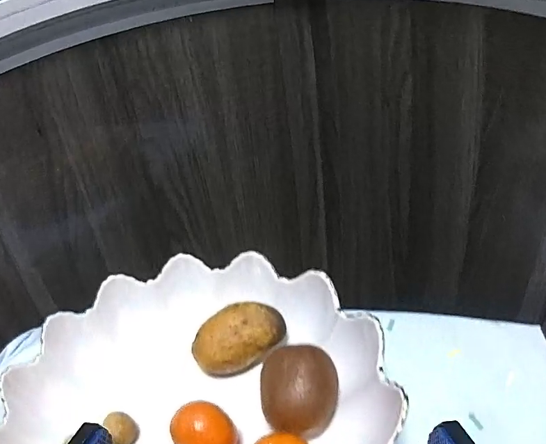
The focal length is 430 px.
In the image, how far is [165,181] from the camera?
524 millimetres

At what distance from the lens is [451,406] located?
0.279 meters

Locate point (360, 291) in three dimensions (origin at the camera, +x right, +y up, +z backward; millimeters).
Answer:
(139, -107, -662)

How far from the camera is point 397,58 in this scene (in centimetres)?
42.7

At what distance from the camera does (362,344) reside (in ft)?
0.892

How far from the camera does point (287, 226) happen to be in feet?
2.154

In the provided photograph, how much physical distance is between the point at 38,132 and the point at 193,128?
0.187m

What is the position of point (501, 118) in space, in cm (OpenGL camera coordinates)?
(20.2, 10.2, -34.0)

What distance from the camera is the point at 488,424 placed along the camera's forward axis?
25.9cm

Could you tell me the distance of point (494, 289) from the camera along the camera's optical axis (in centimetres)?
40.9

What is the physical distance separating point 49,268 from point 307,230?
391 mm

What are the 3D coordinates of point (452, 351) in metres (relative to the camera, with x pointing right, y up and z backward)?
(0.152, -0.104, -0.325)

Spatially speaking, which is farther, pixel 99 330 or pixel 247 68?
pixel 247 68

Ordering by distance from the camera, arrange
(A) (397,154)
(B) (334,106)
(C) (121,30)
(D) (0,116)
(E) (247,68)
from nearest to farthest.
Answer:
(D) (0,116) → (C) (121,30) → (A) (397,154) → (E) (247,68) → (B) (334,106)

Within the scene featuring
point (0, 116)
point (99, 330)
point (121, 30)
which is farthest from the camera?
point (121, 30)

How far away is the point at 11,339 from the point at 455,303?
1.872ft

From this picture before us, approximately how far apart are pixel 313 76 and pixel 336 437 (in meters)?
0.468

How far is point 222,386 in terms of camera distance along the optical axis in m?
0.317

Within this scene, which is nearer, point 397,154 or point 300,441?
point 300,441

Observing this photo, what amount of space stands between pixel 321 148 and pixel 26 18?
43.2 centimetres

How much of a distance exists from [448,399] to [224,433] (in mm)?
171

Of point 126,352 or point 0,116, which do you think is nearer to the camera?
point 126,352

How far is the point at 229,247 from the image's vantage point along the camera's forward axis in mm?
616
